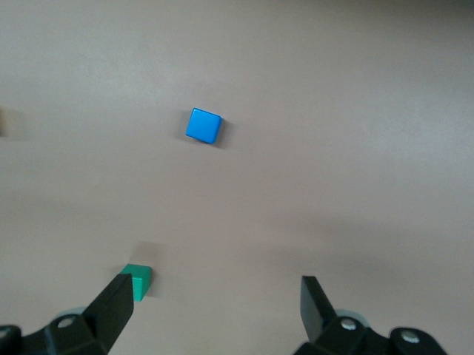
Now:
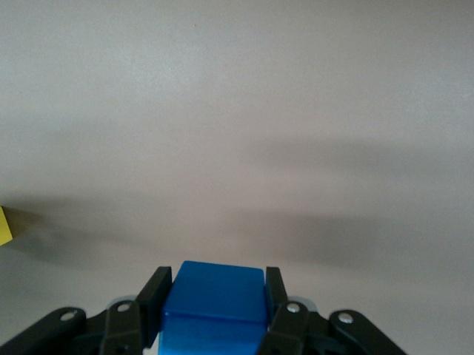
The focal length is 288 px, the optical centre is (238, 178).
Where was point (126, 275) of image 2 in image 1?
[78, 163]
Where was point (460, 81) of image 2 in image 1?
[290, 51]
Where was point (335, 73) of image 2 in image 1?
[222, 38]
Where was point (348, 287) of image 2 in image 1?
[228, 179]
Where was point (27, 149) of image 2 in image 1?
[20, 66]
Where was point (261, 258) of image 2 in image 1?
[173, 154]
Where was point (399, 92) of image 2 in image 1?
[258, 53]
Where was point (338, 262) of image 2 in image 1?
[221, 160]
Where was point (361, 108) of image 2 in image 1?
[237, 60]
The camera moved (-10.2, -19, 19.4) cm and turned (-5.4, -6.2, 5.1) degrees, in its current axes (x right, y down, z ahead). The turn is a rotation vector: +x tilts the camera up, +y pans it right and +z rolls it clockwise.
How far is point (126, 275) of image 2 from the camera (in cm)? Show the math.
Same point in image 1: (78, 163)
Lens distortion: small
Without the rotation = (78, 163) rotated by (5.4, 6.2, -5.1) degrees = (114, 149)
Parallax in y = 149 - 275 = -126 px
Pixels from centre = 149 - 178 = -29 px
Depth = (focal length * move down - pixels from centre * move ahead) / parallax = (288 * (-19) - (-29) * 19.4) / (-126) = (-5472 - (-562.6)) / (-126) = -4909.4 / (-126) = 39.0 cm
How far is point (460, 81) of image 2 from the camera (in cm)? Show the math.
Same point in image 1: (290, 51)
Lens distortion: small
Without the rotation = (290, 51) rotated by (5.4, 6.2, -5.1) degrees = (313, 7)
Parallax in x = 313 - 460 = -147 px
Pixels from centre = 313 - 238 = 75 px
Depth = (focal length * move right - pixels from centre * move ahead) / parallax = (288 * (-10.2) - 75 * 19.4) / (-147) = (-2937.6 - 1455) / (-147) = -4392.6 / (-147) = 29.9 cm
